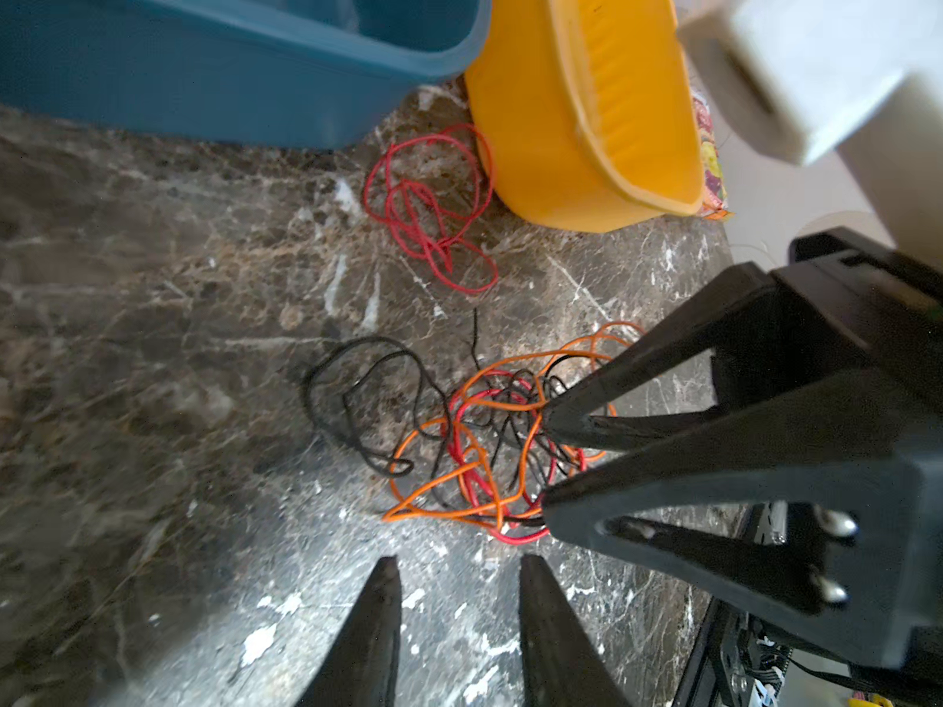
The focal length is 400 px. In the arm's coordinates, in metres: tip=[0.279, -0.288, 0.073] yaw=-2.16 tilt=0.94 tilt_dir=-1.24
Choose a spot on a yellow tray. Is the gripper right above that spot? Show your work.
Yellow tray: pixel (565, 136)
Spot straight below the gripper: (341, 540)
Gap right in the picture ≈ 0.062 m
Gap up in the picture ≈ 0.151 m
Picture right, in the arm's axes = (cos(yaw), sin(yaw)) = (cos(-2.16), sin(-2.16)) = (-0.556, -0.831)
Picture up, in the arm's axes = (-sin(yaw), cos(yaw)) = (0.831, -0.556)
Move = gap right · picture right + gap up · picture up = 0.062 · (-0.556, -0.831) + 0.151 · (0.831, -0.556) = (0.091, -0.135) m
Target = tip + move = (0.279, -0.288) + (0.091, -0.135) = (0.370, -0.423) m
Distance to move = √(0.091² + (-0.135)²) = 0.163 m
Lined up (within 0.02 m)? 0.163 ≥ 0.02, so no
